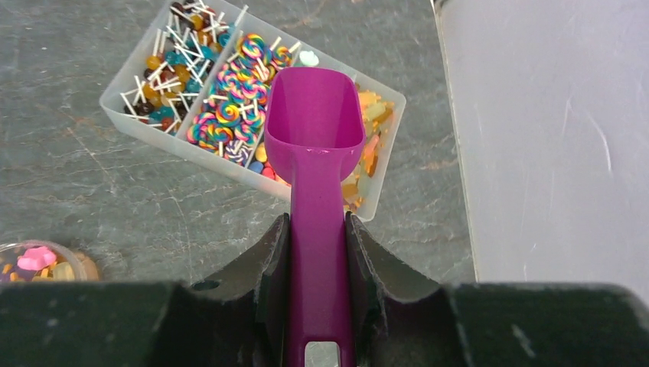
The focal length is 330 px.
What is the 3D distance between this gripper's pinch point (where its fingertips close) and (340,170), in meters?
0.032

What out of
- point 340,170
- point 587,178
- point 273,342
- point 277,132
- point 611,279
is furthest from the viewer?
point 587,178

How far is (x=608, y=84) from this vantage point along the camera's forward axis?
34.6cm

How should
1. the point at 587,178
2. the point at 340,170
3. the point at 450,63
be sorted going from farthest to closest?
the point at 450,63 → the point at 587,178 → the point at 340,170

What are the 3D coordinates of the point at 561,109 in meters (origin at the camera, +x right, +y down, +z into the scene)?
(0.285, -0.090, 0.392)

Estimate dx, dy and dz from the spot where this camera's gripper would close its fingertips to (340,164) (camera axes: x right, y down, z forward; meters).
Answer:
(0.010, -0.027, 0.013)

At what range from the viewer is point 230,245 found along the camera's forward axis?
1.175 ft

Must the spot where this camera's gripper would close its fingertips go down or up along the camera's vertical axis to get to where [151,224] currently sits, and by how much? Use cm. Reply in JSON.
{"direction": "down", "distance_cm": 2.4}

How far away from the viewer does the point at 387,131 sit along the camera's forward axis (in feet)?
1.332

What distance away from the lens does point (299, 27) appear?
0.457 m

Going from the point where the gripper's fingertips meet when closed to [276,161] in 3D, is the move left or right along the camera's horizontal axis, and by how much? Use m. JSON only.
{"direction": "left", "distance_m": 0.024}

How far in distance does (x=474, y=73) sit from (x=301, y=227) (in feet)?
1.683

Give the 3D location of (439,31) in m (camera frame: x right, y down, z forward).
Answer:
(0.194, -0.254, 0.546)

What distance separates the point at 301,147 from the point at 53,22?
0.373 m

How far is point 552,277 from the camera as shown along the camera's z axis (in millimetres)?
394

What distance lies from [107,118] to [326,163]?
0.305 metres

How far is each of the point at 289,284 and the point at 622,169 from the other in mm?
384

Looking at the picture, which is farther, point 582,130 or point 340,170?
point 582,130

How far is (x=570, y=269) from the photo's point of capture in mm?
375

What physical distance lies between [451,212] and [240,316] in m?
0.456

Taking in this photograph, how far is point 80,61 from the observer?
35.5cm

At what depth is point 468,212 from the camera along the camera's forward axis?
0.473 meters

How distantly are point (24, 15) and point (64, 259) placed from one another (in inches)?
10.44

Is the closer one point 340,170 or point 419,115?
point 340,170

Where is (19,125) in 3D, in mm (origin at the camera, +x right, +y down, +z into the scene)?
(-298, -58, 322)

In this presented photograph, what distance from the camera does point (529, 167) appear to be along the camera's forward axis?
43.1cm

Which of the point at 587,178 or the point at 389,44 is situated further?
the point at 389,44
